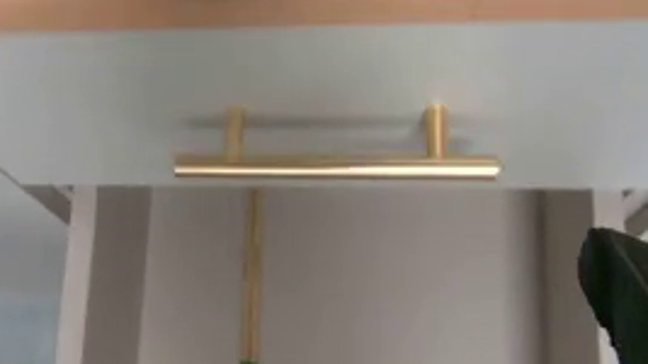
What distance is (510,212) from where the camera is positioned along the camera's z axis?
2.214ft

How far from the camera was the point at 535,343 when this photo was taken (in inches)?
25.20

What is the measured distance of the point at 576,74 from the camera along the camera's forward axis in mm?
370

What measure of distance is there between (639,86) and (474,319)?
0.31 m

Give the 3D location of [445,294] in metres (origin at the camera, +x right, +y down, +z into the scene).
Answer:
(0.096, 0.093, 0.655)

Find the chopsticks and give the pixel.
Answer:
(251, 328)

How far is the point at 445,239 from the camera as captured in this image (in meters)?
0.67

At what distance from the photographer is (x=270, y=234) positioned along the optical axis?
2.166 feet

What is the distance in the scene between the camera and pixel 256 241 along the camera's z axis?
65.9 cm

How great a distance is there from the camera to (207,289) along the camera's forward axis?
644 mm

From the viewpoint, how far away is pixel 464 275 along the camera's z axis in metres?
0.66

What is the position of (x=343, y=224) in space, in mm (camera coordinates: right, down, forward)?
(14, 36, 671)
